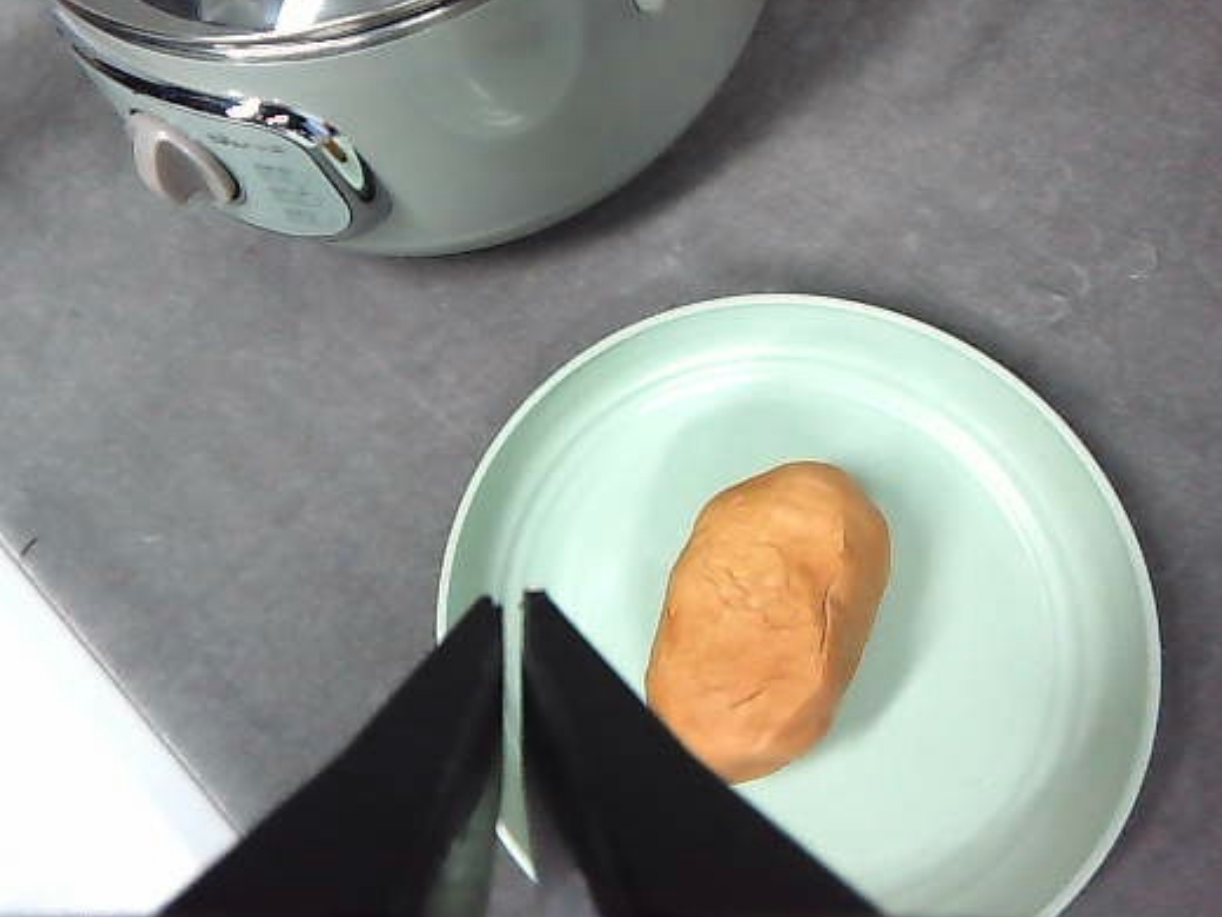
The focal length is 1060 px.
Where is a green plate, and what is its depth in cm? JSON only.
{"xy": [995, 497], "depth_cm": 32.0}
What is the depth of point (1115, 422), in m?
0.325
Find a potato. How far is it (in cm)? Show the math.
Location: (769, 617)
Edges: (670, 570), (862, 660)
Apparent size = √((862 − 670)² + (660 − 570)²) = 212 px
Actual size ≈ 5.5 cm
Depth = focal length × actual size / apparent size = 1060 × 5.5 / 212 = 27.5 cm
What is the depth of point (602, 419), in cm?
35.1
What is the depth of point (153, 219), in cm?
44.4
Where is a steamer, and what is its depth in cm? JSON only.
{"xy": [421, 27], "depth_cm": 27.5}
